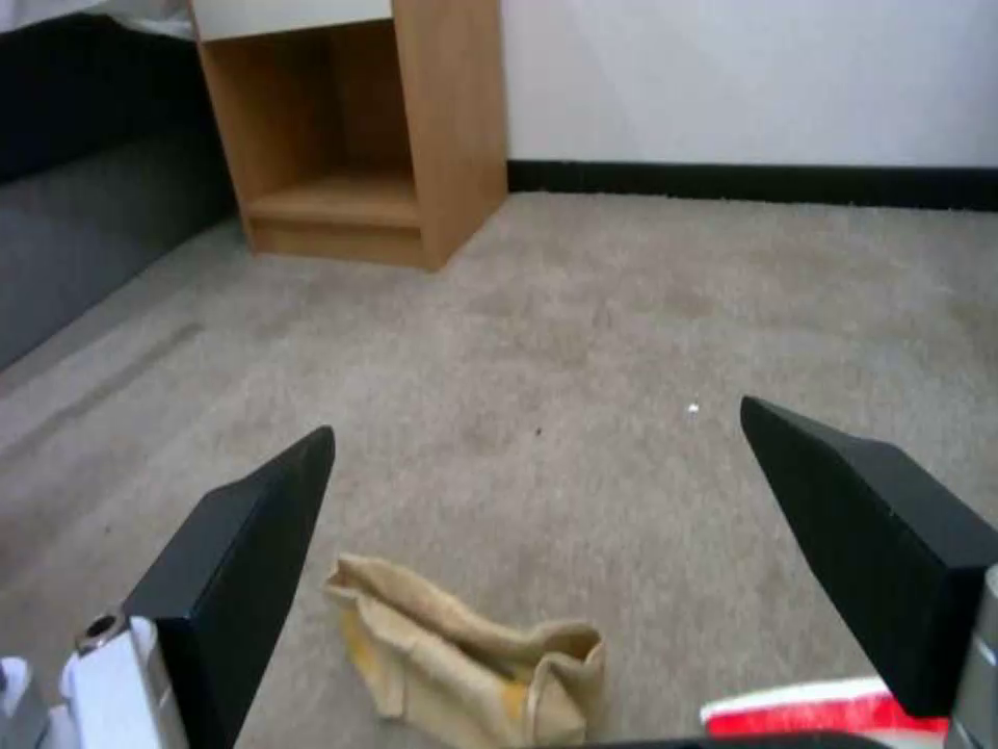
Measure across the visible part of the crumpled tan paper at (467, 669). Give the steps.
Real size ~ 16.8 cm
Edge pixels: (342, 630), (601, 711)
Apparent size = sqrt((601 - 342)**2 + (711 - 630)**2) = 271 px
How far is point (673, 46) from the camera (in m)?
0.84
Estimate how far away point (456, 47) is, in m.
0.80
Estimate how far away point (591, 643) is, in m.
0.27
